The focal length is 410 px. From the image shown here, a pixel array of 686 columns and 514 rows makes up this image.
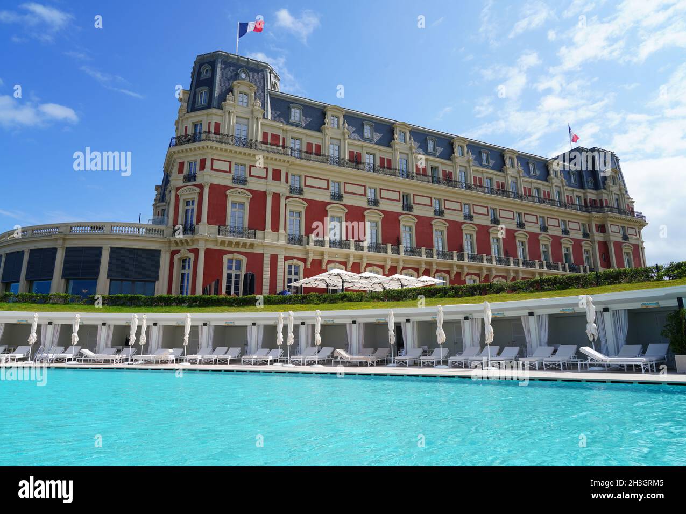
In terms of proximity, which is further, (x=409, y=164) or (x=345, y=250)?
(x=409, y=164)

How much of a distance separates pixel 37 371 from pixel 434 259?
24.3 metres

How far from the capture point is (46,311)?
20683 mm

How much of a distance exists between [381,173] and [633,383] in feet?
77.7

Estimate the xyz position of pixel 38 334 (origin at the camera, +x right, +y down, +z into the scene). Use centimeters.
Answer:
(-1487, 379, 2018)

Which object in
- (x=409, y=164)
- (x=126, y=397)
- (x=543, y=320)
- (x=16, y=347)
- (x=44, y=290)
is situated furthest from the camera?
(x=409, y=164)

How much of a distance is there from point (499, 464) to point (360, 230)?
25.4 m

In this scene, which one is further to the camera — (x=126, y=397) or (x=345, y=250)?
(x=345, y=250)

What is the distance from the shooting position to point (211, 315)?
19.5 m

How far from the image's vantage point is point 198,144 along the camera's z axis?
2580 cm

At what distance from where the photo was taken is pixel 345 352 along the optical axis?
59.2 ft

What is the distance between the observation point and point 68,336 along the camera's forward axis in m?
21.1

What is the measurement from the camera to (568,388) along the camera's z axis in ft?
33.4

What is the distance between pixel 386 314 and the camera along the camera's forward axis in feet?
57.0

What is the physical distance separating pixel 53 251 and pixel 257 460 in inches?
998

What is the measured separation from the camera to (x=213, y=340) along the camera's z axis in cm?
2138

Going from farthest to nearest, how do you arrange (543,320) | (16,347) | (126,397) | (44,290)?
1. (44,290)
2. (16,347)
3. (543,320)
4. (126,397)

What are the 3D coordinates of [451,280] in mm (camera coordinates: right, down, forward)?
(8239, 1818, 31632)

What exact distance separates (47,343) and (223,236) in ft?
33.6

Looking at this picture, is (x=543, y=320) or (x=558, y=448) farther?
(x=543, y=320)

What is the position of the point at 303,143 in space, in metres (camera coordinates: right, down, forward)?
(-2.87, -8.17, 29.88)

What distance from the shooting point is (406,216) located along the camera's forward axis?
31.5 m

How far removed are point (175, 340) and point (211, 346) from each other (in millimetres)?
2884
